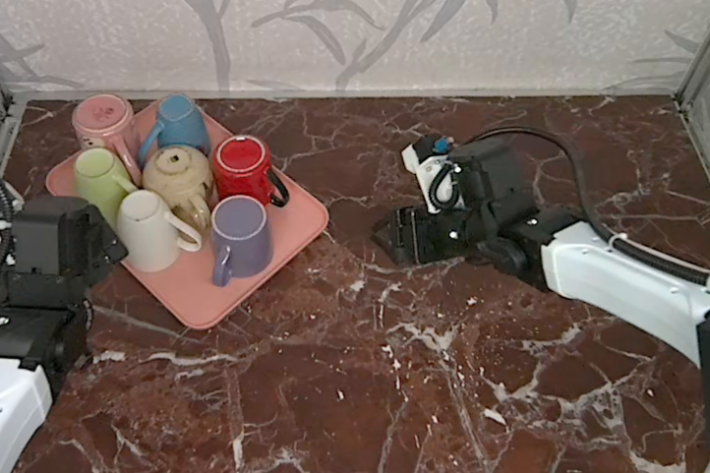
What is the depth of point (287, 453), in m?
0.861
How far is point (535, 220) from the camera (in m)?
0.699
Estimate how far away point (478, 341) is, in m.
0.959
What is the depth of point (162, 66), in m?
1.245
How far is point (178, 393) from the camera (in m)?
0.911
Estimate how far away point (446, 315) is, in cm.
98.3
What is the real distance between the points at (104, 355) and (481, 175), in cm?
54.0
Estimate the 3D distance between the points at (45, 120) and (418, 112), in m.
0.630
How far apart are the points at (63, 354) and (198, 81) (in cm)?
75.2
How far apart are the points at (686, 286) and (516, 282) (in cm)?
47.4
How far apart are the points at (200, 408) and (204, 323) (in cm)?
11.1
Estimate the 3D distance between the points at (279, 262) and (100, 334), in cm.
25.9
